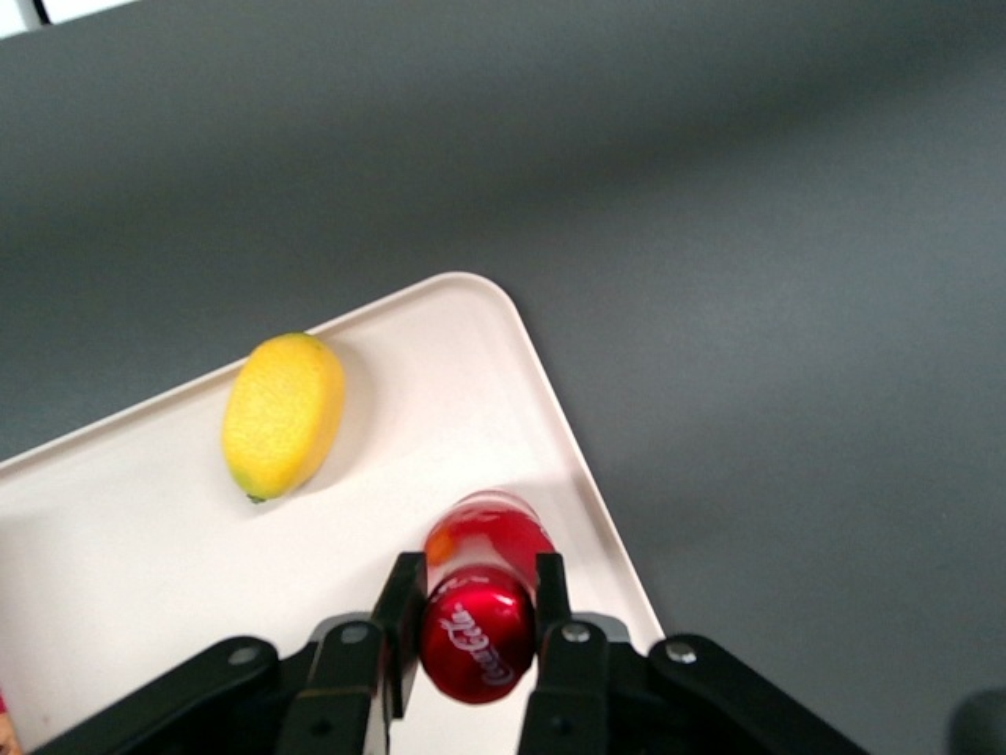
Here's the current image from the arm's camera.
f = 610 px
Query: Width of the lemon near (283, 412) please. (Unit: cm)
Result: 5.4cm
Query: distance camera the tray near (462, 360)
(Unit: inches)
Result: 13.3in
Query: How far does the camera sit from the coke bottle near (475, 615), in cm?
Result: 12.9cm
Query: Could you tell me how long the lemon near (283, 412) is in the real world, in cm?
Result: 8.2cm
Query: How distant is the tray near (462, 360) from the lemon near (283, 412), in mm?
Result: 100mm
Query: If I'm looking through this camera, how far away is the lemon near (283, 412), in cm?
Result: 28.9cm
